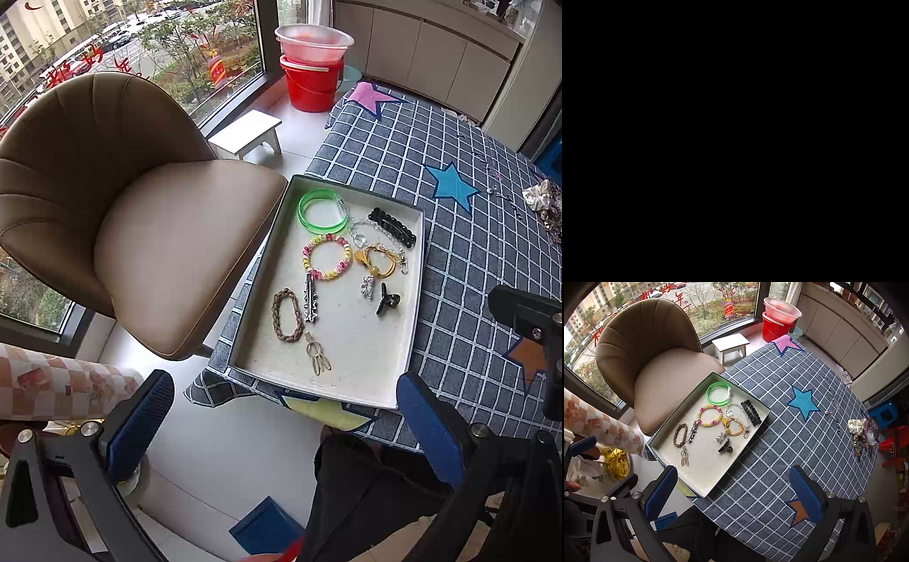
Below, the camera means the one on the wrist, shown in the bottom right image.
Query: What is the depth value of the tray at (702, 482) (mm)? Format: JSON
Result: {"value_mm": 326}
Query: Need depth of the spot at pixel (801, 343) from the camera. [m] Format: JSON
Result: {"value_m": 1.248}
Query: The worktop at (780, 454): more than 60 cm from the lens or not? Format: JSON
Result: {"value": false}
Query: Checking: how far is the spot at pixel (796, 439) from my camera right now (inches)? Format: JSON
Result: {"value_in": 14.4}
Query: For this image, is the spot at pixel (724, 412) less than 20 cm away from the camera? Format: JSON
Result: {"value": false}
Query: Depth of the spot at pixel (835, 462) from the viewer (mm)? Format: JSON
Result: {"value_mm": 345}
